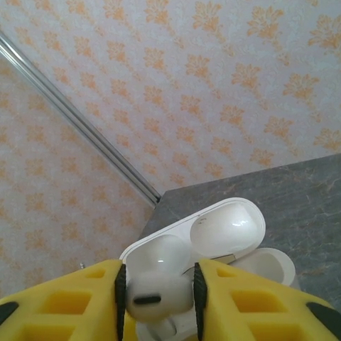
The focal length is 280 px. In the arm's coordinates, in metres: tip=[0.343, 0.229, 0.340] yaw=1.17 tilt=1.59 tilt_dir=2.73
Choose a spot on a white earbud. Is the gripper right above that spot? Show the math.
White earbud: at (157, 295)
Where the gripper would land: (161, 272)
Offset right in the picture: about 0.000 m
Offset up in the picture: about -0.011 m
Picture right, in the arm's axes = (cos(yaw), sin(yaw)) = (cos(1.17), sin(1.17)) = (0.390, 0.921)
Picture up, in the arm's axes = (-sin(yaw), cos(yaw)) = (-0.921, 0.390)
Move = offset right * picture right + offset up * picture up = 0.000 * (0.390, 0.921) + (-0.011) * (-0.921, 0.390) = (0.010, -0.004) m
Target = tip + move = (0.343, 0.229) + (0.010, -0.004) = (0.353, 0.225) m
Length of the move = sqrt(0.010^2 + (-0.004)^2) = 0.011 m
Lined up (within 0.02 m)? 0.011 < 0.02, so yes
